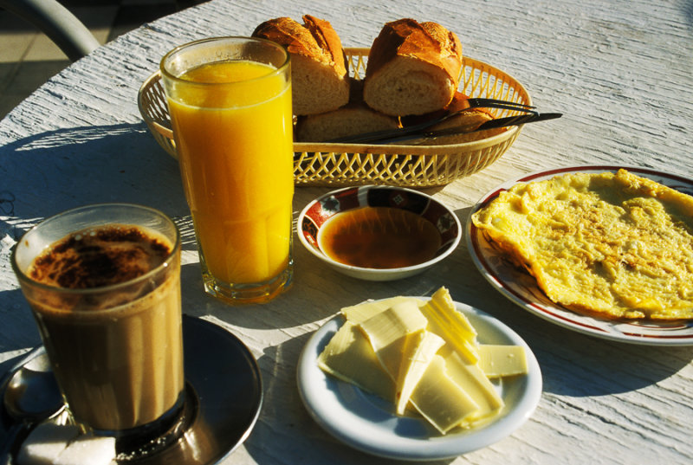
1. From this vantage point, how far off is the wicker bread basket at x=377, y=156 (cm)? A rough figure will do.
The distance from the camera to the wicker bread basket at x=377, y=156 is 66 cm.
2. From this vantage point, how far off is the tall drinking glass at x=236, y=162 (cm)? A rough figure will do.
The distance from the camera to the tall drinking glass at x=236, y=162 is 49 cm.
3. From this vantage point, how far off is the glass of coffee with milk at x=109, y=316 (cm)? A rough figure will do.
The distance from the camera to the glass of coffee with milk at x=109, y=316 is 40 cm.
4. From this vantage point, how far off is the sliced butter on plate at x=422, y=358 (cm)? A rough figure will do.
The distance from the camera to the sliced butter on plate at x=422, y=358 is 45 cm.
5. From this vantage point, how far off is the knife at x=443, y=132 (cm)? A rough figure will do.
The distance from the camera to the knife at x=443, y=132 is 62 cm.
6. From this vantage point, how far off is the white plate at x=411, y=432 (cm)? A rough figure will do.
The distance from the camera to the white plate at x=411, y=432 is 44 cm.
